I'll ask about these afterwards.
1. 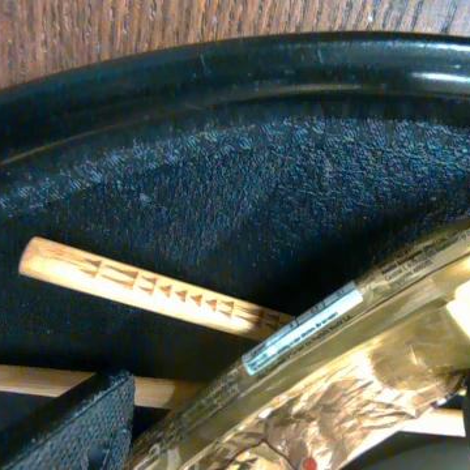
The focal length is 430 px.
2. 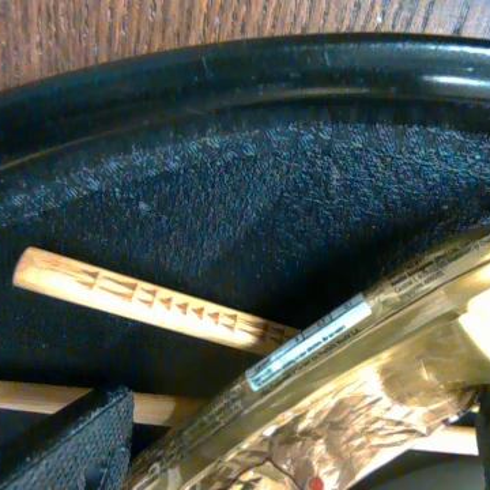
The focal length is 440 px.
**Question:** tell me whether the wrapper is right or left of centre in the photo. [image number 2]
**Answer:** Right.

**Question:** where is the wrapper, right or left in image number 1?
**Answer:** Right.

